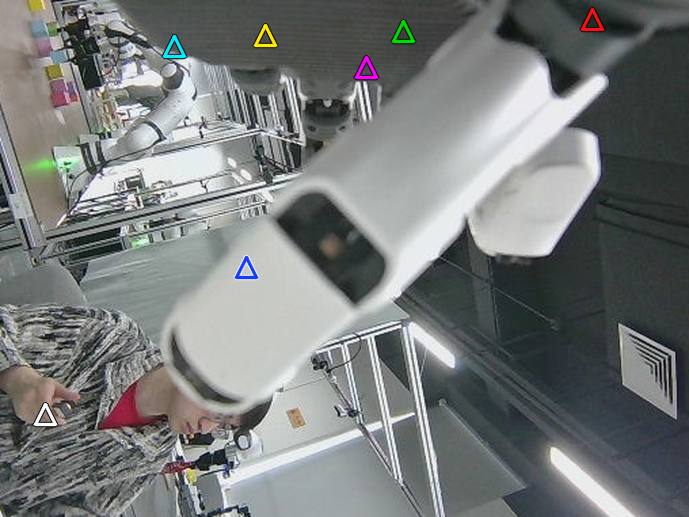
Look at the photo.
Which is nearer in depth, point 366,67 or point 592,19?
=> Point 592,19
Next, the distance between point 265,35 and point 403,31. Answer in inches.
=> 0.8 inches
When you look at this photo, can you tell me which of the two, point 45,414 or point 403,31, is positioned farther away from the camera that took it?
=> Point 45,414
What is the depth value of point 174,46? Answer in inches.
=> 3.8 inches
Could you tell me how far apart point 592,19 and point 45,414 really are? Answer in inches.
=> 52.0 inches
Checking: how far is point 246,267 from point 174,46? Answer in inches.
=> 1.6 inches
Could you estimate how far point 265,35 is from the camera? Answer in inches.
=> 3.7 inches
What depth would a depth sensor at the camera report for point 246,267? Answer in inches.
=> 3.2 inches
